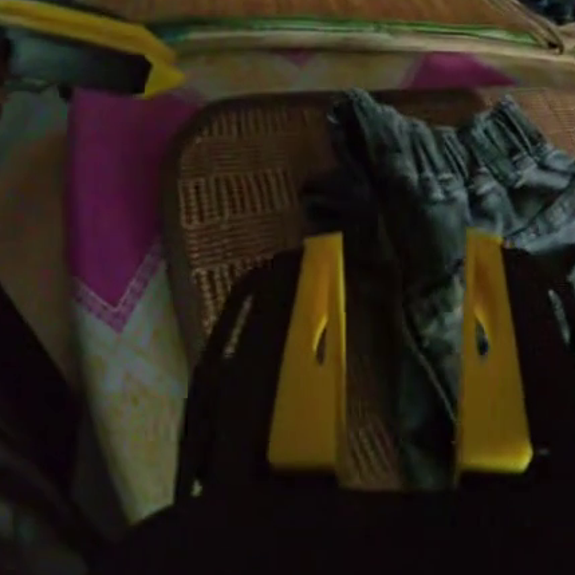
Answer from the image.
| camera depth of the surface at column 103, row 382 | 25.0 centimetres |
| camera depth of the surface at column 275, row 43 | 36.5 centimetres |
| camera depth of the surface at column 237, row 10 | 37.4 centimetres |
| camera depth of the surface at column 547, row 119 | 36.9 centimetres |
| camera depth of the surface at column 95, row 217 | 28.4 centimetres |
| camera depth of the surface at column 532, row 19 | 41.5 centimetres |
| depth of the surface at column 201, row 282 | 26.6 centimetres |
